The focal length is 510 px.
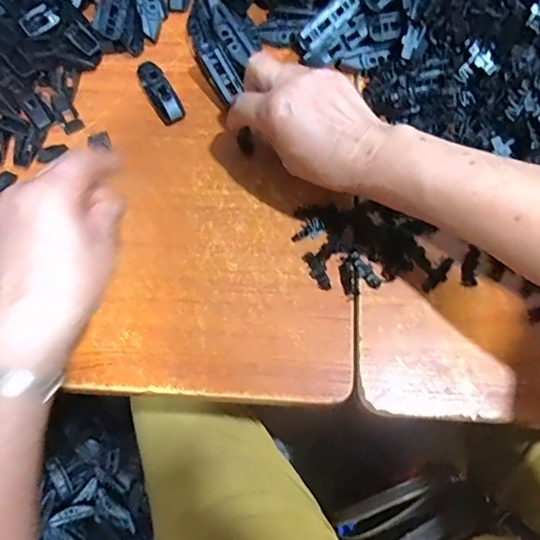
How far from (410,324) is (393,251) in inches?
2.45

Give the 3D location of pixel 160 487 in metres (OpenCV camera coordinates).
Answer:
(-0.101, 0.201, 0.470)

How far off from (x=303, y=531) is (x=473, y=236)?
0.312 meters

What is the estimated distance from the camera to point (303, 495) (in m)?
0.509

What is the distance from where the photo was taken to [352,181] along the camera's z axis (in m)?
0.355

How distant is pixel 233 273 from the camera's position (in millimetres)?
416

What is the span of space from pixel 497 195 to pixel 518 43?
186 millimetres

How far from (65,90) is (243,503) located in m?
0.423

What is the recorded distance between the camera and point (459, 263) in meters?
0.409

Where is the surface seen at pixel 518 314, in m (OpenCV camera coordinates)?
(0.195, 0.035, 0.398)

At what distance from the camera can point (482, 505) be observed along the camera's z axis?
0.469m

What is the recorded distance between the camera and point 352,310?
400 mm

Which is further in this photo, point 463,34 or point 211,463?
point 211,463

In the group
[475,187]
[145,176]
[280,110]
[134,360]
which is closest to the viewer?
[475,187]

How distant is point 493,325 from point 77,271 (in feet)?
1.013

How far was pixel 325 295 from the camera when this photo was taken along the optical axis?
406mm

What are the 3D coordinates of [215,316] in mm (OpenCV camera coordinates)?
(-44, 37, 405)

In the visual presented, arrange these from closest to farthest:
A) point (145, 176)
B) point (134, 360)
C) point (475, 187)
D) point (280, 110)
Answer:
point (475, 187), point (280, 110), point (134, 360), point (145, 176)

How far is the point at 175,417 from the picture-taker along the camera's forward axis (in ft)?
1.637

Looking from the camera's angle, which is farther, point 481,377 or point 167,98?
point 167,98

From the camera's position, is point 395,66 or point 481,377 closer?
point 481,377

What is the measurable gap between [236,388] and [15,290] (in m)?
0.176

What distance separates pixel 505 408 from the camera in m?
0.374
